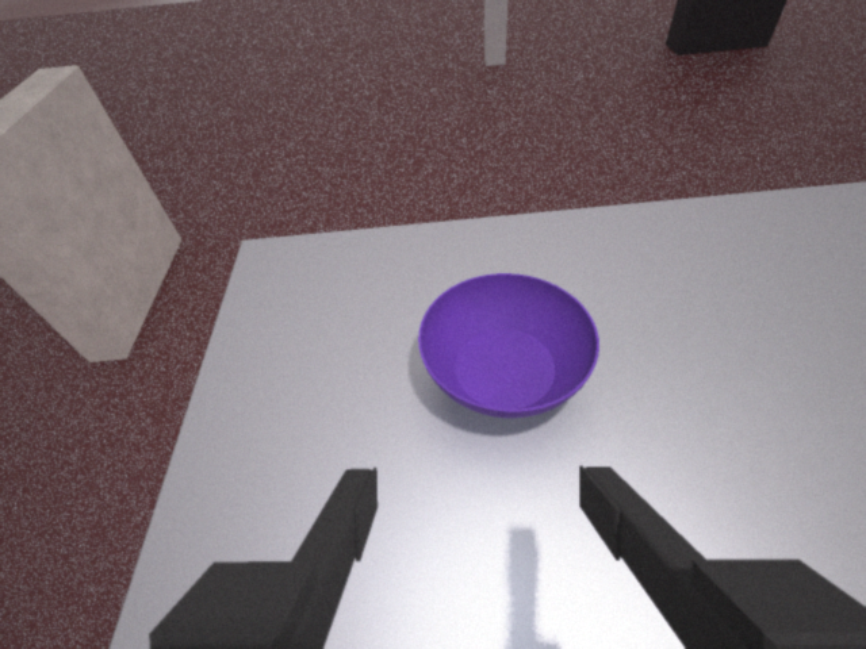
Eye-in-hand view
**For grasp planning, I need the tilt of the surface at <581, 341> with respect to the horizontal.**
62°

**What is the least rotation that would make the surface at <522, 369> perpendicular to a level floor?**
90°

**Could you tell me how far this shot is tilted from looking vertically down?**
41°

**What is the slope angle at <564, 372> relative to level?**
47°

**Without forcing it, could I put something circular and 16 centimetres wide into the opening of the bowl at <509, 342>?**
nope

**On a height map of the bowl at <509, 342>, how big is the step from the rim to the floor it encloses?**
3 centimetres

